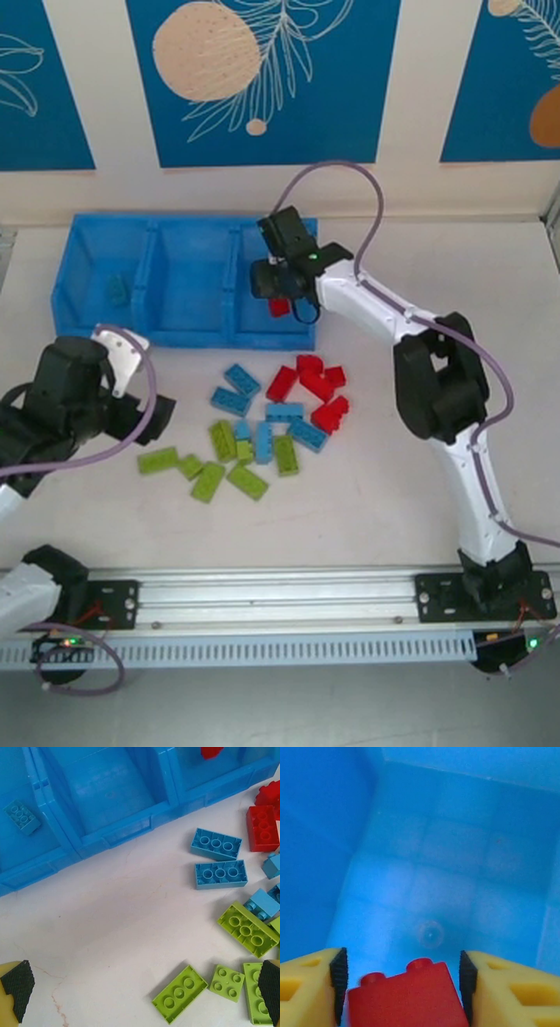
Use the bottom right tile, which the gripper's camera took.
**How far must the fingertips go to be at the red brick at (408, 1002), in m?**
Distance from the claw tips to the red brick at (408, 1002) is estimated at 0.015 meters.

